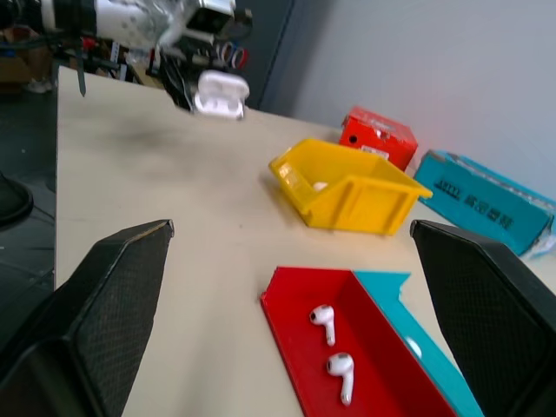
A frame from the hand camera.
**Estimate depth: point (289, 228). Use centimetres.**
About 40.1 cm.

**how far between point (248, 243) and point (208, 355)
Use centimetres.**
About 14.0 cm.

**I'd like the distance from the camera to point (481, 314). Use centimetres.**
About 6.9 cm.

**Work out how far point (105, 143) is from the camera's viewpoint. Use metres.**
About 0.424 m.

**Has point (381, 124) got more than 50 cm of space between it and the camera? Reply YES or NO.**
YES.

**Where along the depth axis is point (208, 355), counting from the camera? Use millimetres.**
About 217 mm.

